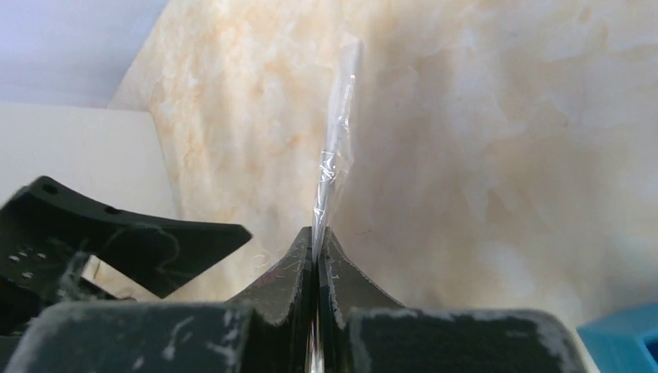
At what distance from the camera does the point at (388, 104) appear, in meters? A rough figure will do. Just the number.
0.18
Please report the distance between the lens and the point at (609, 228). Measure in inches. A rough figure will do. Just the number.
5
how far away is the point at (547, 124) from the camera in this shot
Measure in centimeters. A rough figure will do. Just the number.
13
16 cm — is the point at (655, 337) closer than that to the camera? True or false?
true
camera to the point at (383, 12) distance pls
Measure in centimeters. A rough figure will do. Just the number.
17
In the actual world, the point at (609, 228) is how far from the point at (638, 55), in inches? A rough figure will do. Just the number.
2
